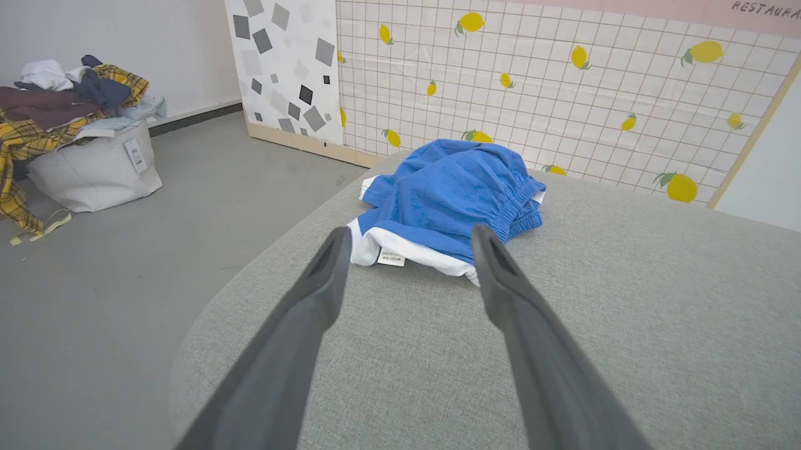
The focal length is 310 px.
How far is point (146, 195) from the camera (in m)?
1.042
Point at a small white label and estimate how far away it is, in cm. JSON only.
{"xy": [391, 256], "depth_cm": 28.4}
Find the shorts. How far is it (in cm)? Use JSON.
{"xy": [450, 193], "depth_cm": 30.8}
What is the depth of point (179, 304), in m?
0.713
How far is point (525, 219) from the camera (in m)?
0.330
